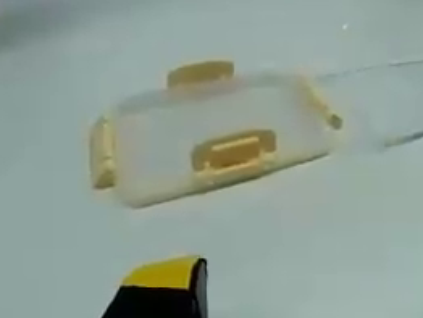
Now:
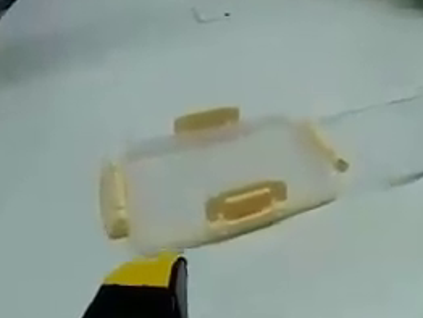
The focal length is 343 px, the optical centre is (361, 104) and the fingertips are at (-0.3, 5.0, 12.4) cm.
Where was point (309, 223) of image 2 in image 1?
[300, 177]
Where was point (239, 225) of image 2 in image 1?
[226, 175]
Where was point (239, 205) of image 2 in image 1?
[226, 154]
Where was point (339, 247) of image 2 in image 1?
[329, 203]
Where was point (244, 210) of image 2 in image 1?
[231, 160]
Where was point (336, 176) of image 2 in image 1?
[330, 133]
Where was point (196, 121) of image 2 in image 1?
[189, 74]
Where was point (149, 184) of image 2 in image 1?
[139, 135]
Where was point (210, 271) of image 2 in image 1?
[198, 224]
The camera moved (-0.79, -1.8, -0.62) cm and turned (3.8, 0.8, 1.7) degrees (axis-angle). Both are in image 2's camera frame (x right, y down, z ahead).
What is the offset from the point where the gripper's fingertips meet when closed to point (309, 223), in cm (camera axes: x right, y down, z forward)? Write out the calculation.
In image 1: (300, 177)
Lens distortion: too large to triangulate
Depth ~ 24.2 cm
Right of the camera ~ -3.9 cm
Down from the camera ~ 8.8 cm
Offset = (right, down, depth) - fingertips = (-3.9, 8.8, 24.2) - (-0.3, 5.0, 12.4) = (-3.6, 3.8, 11.8) cm
Would the fingertips close on that exact spot? no
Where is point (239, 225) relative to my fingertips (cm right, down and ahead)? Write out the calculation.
In image 1: (226, 175)
Lens distortion: too large to triangulate
Depth ~ 21.6 cm
Right of the camera ~ -8.4 cm
Down from the camera ~ 8.3 cm
Offset = (right, down, depth) - fingertips = (-8.4, 8.3, 21.6) - (-0.3, 5.0, 12.4) = (-8.1, 3.3, 9.2) cm
Would the fingertips close on that exact spot? no
